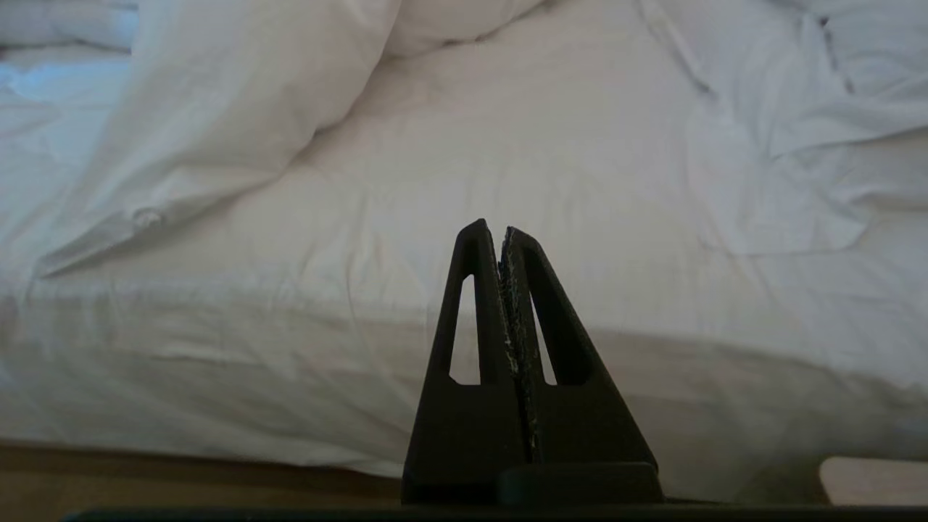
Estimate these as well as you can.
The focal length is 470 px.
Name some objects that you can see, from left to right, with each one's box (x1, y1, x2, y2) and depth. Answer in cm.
white bed: [0, 0, 928, 501], 38.1 cm
white pillow: [36, 0, 399, 275], 40.7 cm

